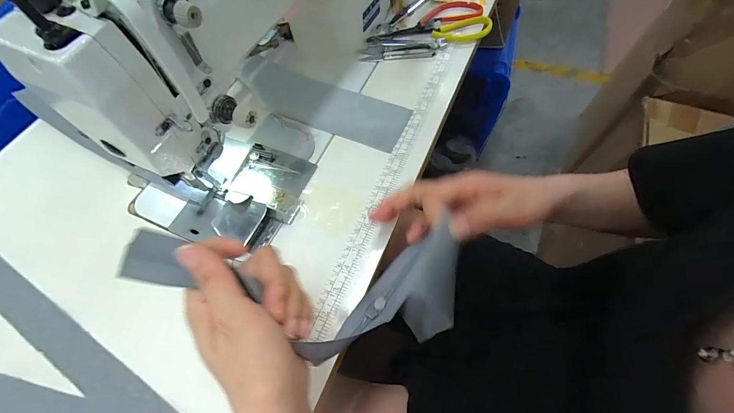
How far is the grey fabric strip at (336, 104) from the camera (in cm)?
43.9
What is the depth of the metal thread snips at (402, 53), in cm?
48.2
